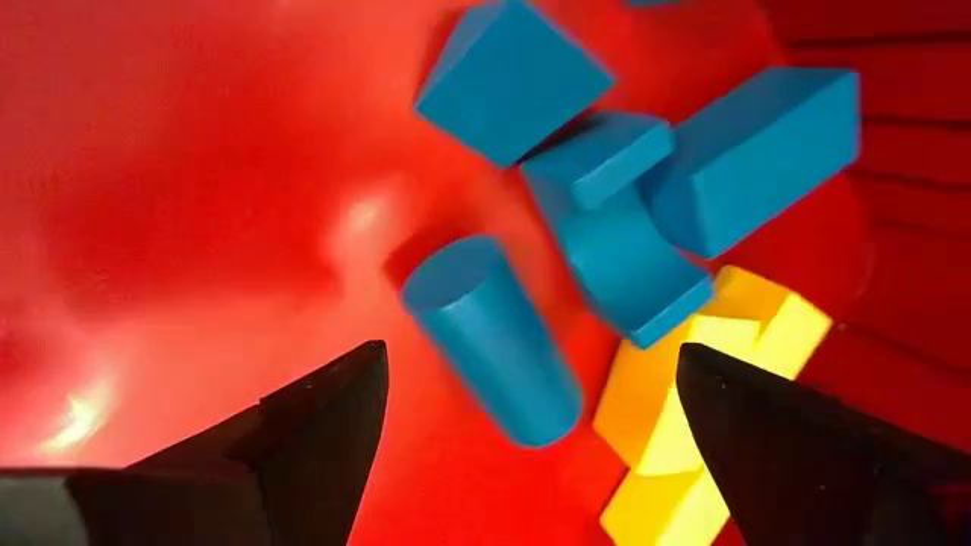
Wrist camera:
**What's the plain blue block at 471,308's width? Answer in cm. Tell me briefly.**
The real width of the plain blue block at 471,308 is roughly 2.6 centimetres.

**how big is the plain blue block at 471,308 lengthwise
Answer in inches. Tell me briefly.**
Measured along its longest side, the plain blue block at 471,308 is about 2.5 inches.

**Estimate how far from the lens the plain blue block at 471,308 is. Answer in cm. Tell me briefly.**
The plain blue block at 471,308 lies at roughly 11.9 centimetres from the camera.

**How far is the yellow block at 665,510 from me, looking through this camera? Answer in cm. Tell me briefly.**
The distance from the camera to the yellow block at 665,510 is 19.7 centimetres.

